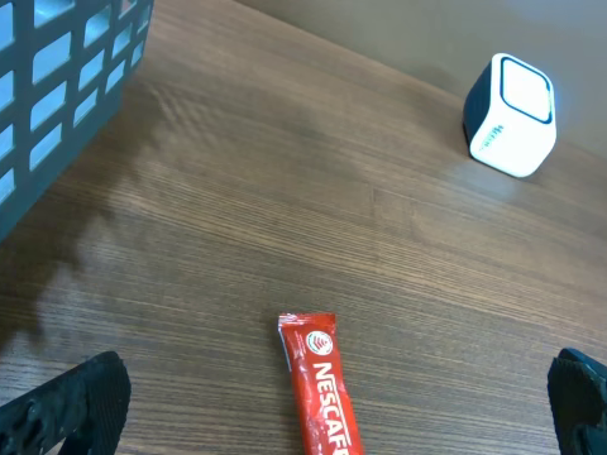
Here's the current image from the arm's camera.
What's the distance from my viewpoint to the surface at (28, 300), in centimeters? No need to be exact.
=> 20
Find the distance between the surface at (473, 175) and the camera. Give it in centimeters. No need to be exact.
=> 43
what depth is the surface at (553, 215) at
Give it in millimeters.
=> 434
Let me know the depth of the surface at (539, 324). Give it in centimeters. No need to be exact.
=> 31
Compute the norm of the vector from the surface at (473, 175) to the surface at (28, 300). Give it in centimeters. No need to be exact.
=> 40
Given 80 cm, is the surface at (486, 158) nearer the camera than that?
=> Yep
